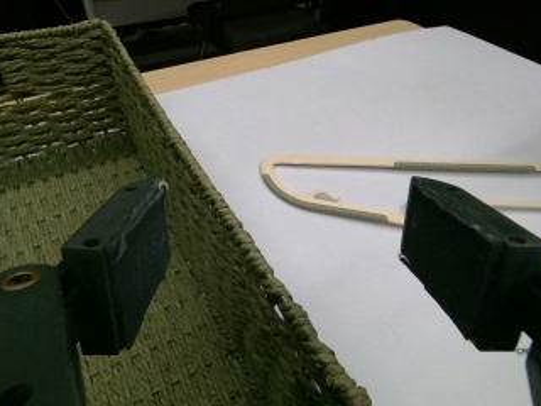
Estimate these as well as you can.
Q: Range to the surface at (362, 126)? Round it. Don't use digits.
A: Forty-four centimetres.
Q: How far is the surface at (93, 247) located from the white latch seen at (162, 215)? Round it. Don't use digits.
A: White latch not found.
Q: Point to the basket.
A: (185, 178)
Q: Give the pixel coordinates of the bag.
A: No bag visible.
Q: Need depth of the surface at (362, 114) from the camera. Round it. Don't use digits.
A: Forty-five centimetres.
